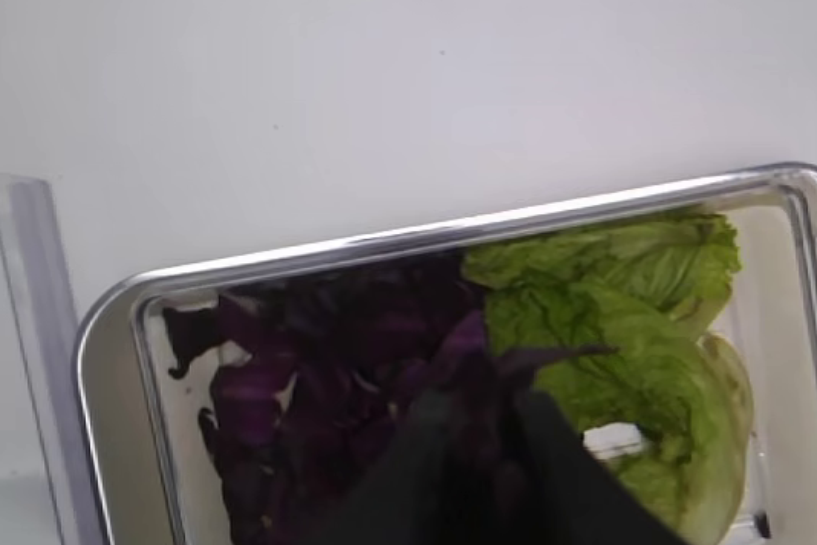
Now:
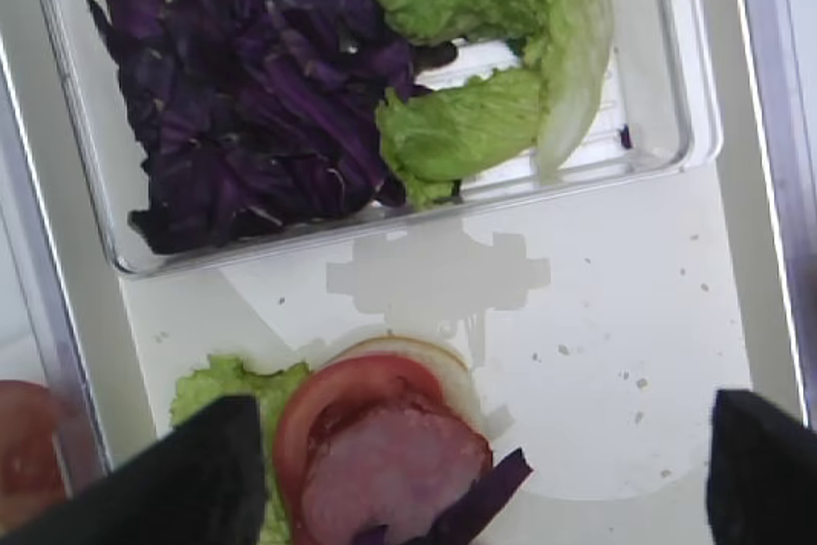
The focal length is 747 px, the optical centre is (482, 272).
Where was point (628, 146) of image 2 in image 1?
[766, 536]
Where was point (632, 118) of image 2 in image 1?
[772, 506]
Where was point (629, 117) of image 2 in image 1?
[767, 503]
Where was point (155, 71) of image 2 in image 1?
[265, 486]
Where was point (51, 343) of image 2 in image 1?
out of view
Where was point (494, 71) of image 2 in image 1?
[624, 457]
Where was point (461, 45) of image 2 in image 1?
[589, 430]
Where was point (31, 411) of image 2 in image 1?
out of view
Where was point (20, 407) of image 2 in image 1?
out of view
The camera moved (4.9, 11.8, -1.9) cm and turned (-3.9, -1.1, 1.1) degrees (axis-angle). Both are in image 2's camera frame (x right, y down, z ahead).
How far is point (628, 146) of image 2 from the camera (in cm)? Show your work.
Same point in image 1: (766, 536)
Lens distortion: small
With the camera's turn undone = (766, 536) rotated by (3.9, 1.1, -1.1) degrees = (781, 476)
Parallax in y = 476 - 146 = 330 px
Pixels from centre = 476 - 272 = 204 px
Depth = (focal length * move down - pixels from centre * move ahead) / parallax = (747 * 11.8 - 204 * (-1.9)) / 330 = (8814.6 - (-387.6)) / 330 = 9202.2 / 330 = 27.9 cm
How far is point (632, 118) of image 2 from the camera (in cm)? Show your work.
Same point in image 1: (772, 506)
Lens distortion: small
With the camera's turn undone = (772, 506) rotated by (3.9, 1.1, -1.1) degrees = (787, 447)
Parallax in y = 447 - 118 = 329 px
Pixels from centre = 447 - 272 = 175 px
Depth = (focal length * move down - pixels from centre * move ahead) / parallax = (747 * 11.8 - 175 * (-1.9)) / 329 = (8814.6 - (-332.5)) / 329 = 9147.1 / 329 = 27.8 cm
